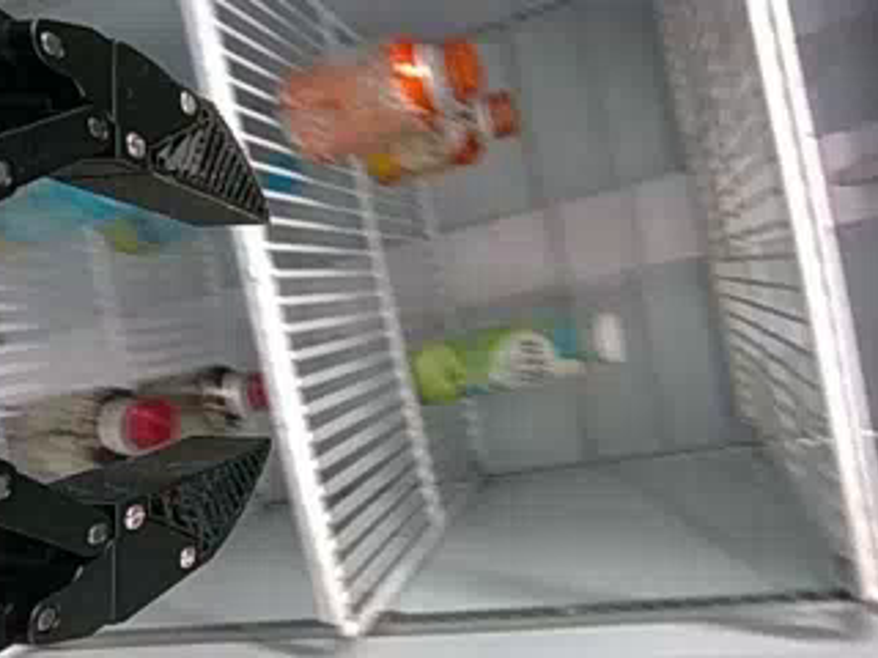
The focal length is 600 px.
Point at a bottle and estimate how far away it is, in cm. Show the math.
Position in the image: (360, 102)
Opposite edges: (289, 125), (480, 64)
Apparent size = √((480 - 289)² + (125 - 64)²) = 201 px
Actual size ≈ 12.8 cm
Depth = focal length × actual size / apparent size = 600 × 12.8 / 201 = 38.2 cm
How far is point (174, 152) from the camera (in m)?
0.138
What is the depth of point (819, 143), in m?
0.546
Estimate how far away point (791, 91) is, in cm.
25.6
